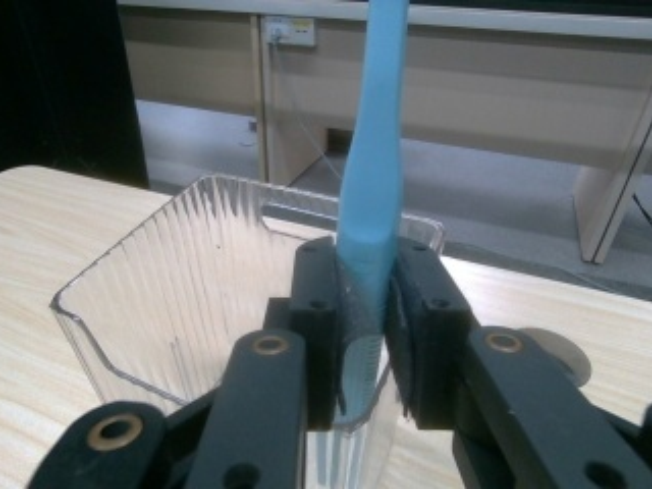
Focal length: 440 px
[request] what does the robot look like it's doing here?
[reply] It seems to be moving a held item into or out of a container.
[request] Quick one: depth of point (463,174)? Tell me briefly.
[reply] Around 2.02 meters.
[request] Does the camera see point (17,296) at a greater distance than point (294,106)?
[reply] no
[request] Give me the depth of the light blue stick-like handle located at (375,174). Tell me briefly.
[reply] Roughly 0.09 meters from the viewpoint.
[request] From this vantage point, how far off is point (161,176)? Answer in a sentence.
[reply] It's roughly 1.92 meters from the lens.
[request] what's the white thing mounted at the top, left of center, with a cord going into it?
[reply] A power outlet
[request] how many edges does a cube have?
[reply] 12 edges
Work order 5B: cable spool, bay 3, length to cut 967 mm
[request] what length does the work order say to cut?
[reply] The work order says to cut 967 mm.
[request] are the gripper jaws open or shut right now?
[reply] Closed on an object
